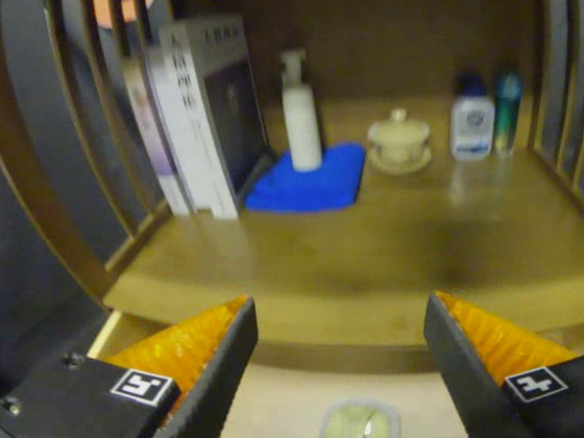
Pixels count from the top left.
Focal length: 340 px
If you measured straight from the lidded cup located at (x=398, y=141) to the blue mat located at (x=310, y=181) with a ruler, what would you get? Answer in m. 0.133 meters
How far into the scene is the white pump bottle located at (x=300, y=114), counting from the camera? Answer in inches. 17.6 inches
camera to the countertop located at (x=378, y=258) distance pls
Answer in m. 0.331 meters
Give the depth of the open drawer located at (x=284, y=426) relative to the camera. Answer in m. 0.303 meters
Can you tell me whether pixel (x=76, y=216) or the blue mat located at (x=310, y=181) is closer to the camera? the blue mat located at (x=310, y=181)
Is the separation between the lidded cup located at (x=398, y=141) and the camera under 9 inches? no
